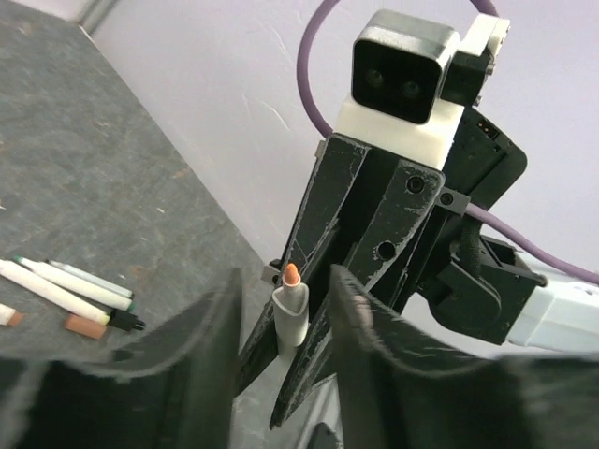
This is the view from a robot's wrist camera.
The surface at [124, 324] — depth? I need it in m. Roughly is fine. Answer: 0.37
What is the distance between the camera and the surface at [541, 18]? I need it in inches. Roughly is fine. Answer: 21
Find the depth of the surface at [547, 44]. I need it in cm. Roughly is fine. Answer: 55
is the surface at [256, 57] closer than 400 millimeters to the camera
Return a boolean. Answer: False
